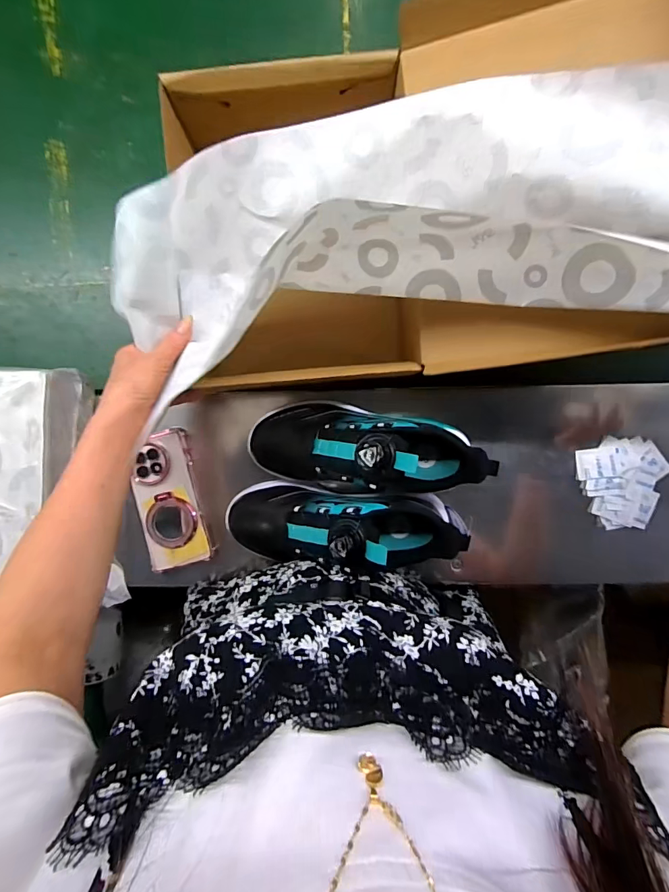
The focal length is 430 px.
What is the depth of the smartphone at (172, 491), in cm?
51.7
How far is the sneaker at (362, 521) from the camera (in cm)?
46.3
